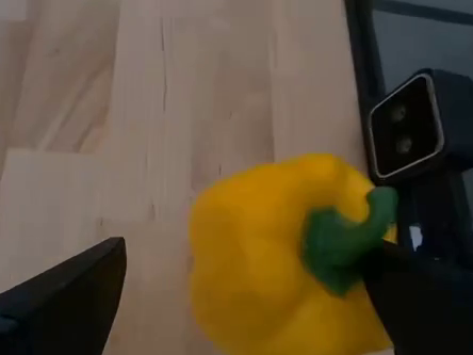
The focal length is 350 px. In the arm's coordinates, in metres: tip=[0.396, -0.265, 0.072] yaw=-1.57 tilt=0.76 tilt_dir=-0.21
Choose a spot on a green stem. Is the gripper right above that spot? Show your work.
Green stem: at (340, 240)
Going straight down, the gripper lands at: (247, 255)
Error right in the image ≈ 0.024 m
Error up in the image ≈ 0.002 m
Image right, in the arm's axes = (cos(yaw), sin(yaw)) = (cos(-1.57), sin(-1.57)) = (0.001, -1.000)
Image up, in the arm's axes = (-sin(yaw), cos(yaw)) = (1.000, 0.001)
Move = error right × image right + error up × image up = 0.024 × (0.001, -1.000) + 0.002 × (1.000, 0.001) = (0.002, -0.024) m
New position = tip + move = (0.396, -0.265) + (0.002, -0.024) = (0.398, -0.289) m
Distance to move = √(0.002² + (-0.024)²) = 0.024 m
Lined up (within 0.02 m)? 0.024 ≥ 0.02, so no
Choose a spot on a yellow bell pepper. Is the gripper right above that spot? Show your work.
Yellow bell pepper: at (282, 283)
Going straight down, the gripper lands at: (247, 255)
Error right in the image ≈ 0.007 m
Error up in the image ≈ -0.010 m
Image right, in the arm's axes = (cos(yaw), sin(yaw)) = (cos(-1.57), sin(-1.57)) = (0.001, -1.000)
Image up, in the arm's axes = (-sin(yaw), cos(yaw)) = (1.000, 0.001)
Move = error right × image right + error up × image up = 0.007 × (0.001, -1.000) + (-0.010) × (1.000, 0.001) = (-0.010, -0.007) m
New position = tip + move = (0.396, -0.265) + (-0.010, -0.007) = (0.386, -0.272) m
Distance to move = √((-0.010)² + (-0.007)²) = 0.012 m
Lined up (within 0.02 m)? 0.012 < 0.02, so yes
